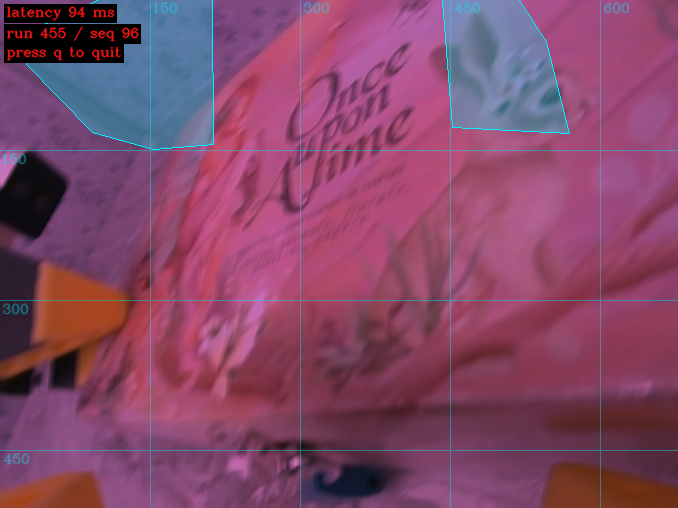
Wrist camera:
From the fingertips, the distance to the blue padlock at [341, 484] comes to 8.5 cm.
